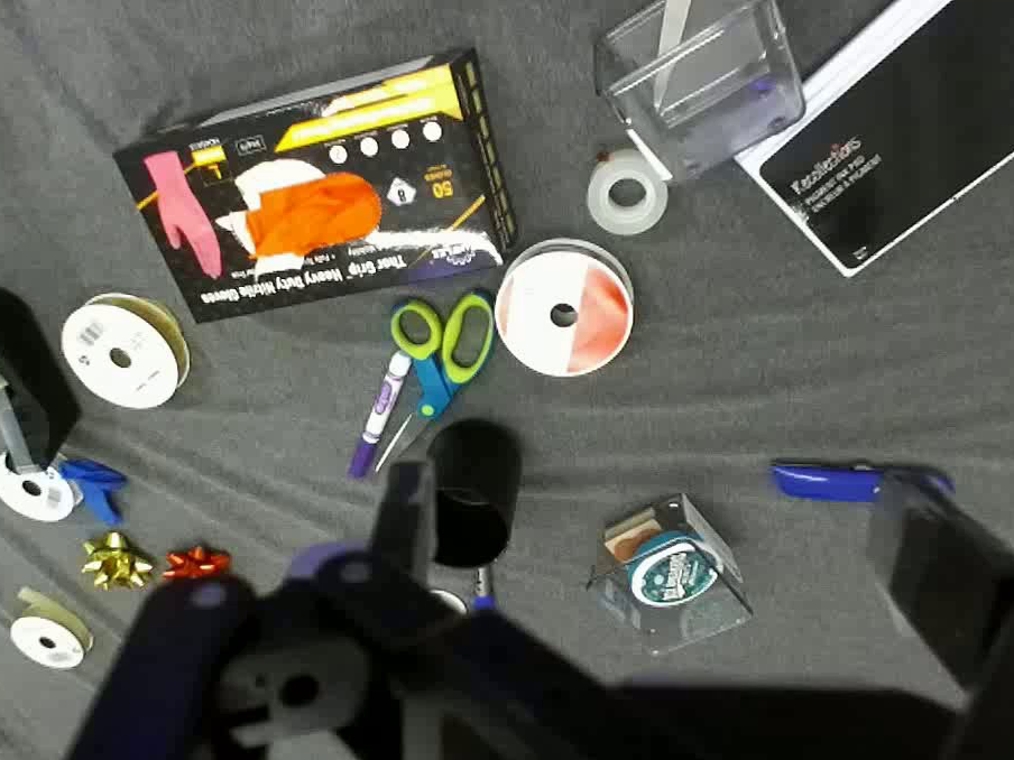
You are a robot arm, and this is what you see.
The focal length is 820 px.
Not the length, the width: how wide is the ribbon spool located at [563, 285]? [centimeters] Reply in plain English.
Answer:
In reality, the ribbon spool located at [563, 285] is 10.2 centimeters wide.
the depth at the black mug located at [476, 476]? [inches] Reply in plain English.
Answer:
The distance from the camera to the black mug located at [476, 476] is 24.7 inches.
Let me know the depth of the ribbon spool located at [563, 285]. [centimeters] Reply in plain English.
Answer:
The depth of the ribbon spool located at [563, 285] is 59.2 centimeters.
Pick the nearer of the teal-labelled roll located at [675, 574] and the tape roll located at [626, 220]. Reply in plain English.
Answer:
Comparing the teal-labelled roll located at [675, 574] with the tape roll located at [626, 220], the nearer to the camera is the tape roll.
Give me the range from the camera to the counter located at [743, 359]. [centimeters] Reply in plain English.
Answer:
The counter located at [743, 359] has a depth from the camera of 63.0 centimeters.
